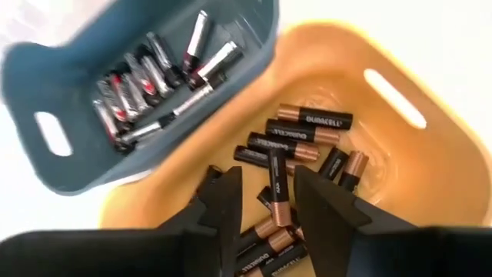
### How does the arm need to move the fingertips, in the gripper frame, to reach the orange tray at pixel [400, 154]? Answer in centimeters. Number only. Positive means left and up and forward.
(-7.2, +0.2, +2.4)

